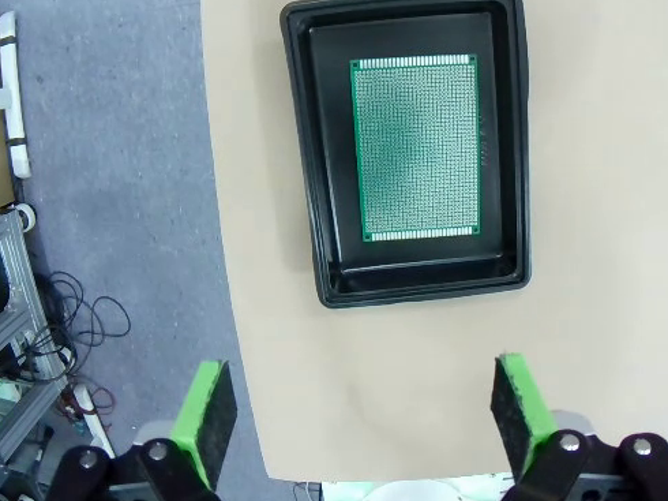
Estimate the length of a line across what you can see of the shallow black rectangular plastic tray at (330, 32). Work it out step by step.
True size ~ 13.5 cm
Edge pixels: (301, 155), (527, 133)
Apparent size = sqrt((527 - 301)**2 + (155 - 133)**2) = 227 px
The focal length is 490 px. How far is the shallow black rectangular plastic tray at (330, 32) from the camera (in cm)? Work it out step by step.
Distance = focal length * true size / apparent size = 490 * 13.5 / 227 = 29.1 cm
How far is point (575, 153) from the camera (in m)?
0.31
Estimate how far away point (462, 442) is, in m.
0.39
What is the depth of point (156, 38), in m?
1.11
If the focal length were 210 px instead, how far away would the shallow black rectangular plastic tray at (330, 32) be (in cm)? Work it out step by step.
Distance = focal length * true size / apparent size = 210 * 13.5 / 227 = 12.5 cm
